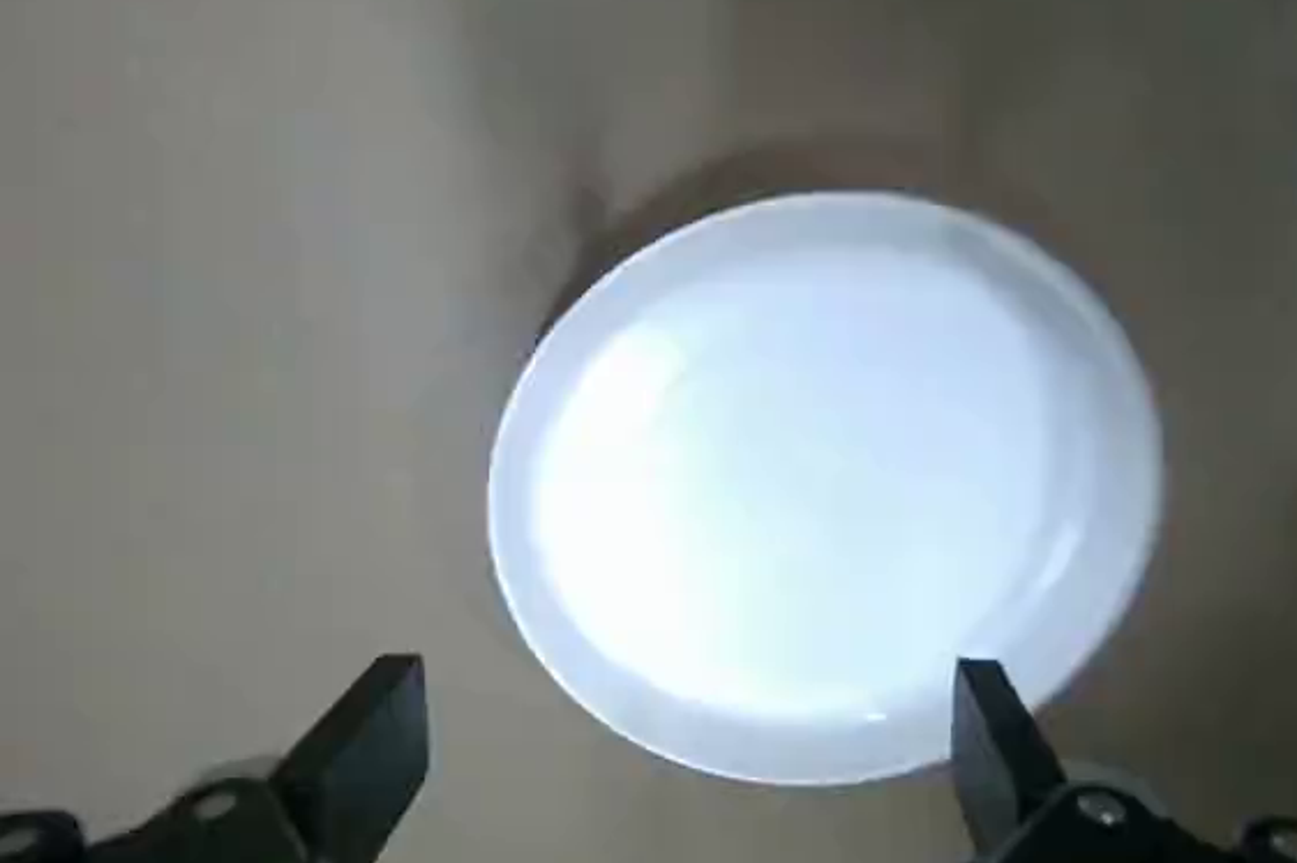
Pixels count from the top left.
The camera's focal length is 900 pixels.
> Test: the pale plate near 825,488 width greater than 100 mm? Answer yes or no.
Yes.
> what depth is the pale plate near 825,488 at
26.7 cm.
